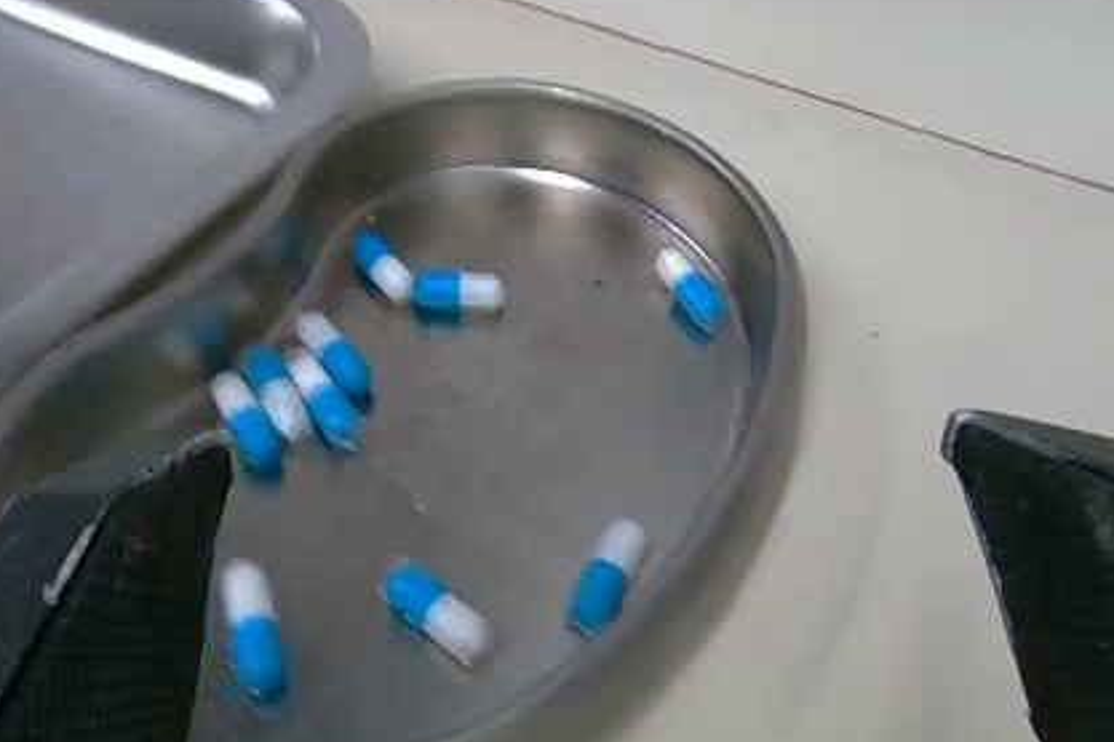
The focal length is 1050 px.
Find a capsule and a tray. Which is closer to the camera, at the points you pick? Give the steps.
Capsule: pixel (420, 599), depth ≈ 16.9 cm
Tray: pixel (134, 78), depth ≈ 28.5 cm
Compare the depths: 16.9 < 28.5
Closer: capsule
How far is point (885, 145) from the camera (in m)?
0.266
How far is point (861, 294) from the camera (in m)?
0.226
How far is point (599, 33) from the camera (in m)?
0.301
